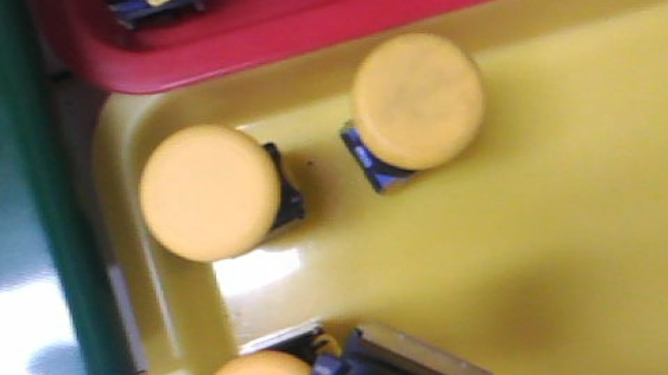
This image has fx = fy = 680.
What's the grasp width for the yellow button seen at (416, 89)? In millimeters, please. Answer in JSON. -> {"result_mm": 37}
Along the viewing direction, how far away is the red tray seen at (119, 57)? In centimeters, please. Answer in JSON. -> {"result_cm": 23.2}
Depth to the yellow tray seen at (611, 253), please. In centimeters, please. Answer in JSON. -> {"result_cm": 26.8}
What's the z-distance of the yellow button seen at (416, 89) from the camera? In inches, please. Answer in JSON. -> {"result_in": 7.7}
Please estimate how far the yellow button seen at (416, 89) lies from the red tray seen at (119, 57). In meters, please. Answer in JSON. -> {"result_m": 0.105}
